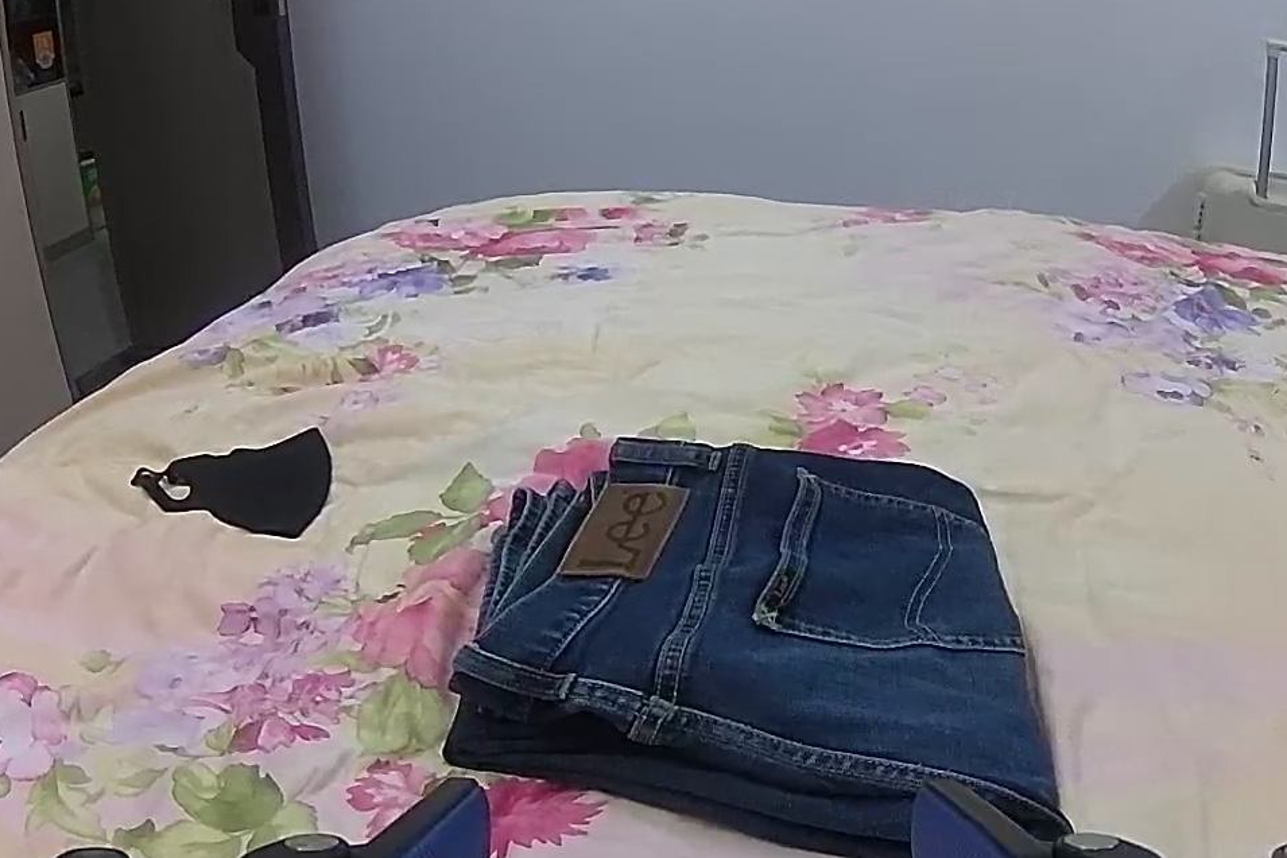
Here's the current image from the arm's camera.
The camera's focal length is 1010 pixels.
[request] If an object at the centre and the back pocket were listed from right to left, would the back pocket be listed before or after the centre object?
[A] after [B] before
[reply] B
[request] If a pan meant to centre the back pocket went the right way but far too far, which edge of the view would the back pocket drift toward, right or left?
[A] left [B] right
[reply] A
